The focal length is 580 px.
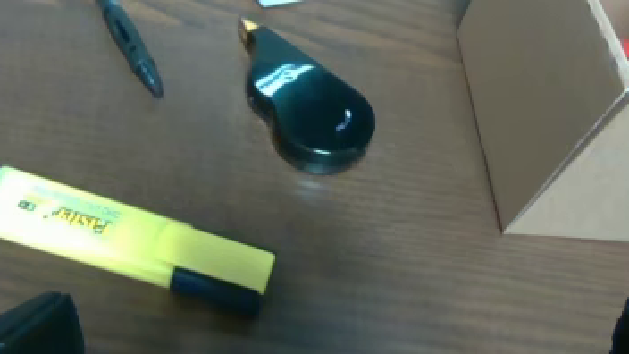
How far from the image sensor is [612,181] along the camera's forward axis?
225 millimetres

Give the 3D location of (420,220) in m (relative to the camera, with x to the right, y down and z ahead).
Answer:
(0.047, 0.019, 0.258)

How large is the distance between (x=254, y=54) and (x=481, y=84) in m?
0.118

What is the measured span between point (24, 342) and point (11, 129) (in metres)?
0.184

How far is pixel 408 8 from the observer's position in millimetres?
340

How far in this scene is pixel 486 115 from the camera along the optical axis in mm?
287

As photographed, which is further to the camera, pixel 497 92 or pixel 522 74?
pixel 497 92

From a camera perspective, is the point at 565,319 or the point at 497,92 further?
the point at 497,92

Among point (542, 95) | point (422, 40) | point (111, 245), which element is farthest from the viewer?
point (422, 40)

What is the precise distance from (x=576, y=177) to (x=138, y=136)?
7.19 inches

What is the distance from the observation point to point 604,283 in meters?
0.257

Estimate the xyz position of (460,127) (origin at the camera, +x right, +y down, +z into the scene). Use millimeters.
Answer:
(75, -25, 294)

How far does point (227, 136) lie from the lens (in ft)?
0.867

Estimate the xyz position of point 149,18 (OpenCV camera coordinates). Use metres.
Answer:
(-0.085, -0.081, 0.296)

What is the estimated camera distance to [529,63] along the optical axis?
246 millimetres

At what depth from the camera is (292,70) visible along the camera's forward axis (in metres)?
0.271

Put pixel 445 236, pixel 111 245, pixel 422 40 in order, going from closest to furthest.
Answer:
pixel 111 245 → pixel 445 236 → pixel 422 40

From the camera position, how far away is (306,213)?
250 mm

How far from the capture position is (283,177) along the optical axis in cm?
25.8

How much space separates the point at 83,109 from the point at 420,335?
172 millimetres

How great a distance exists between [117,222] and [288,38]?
0.140m
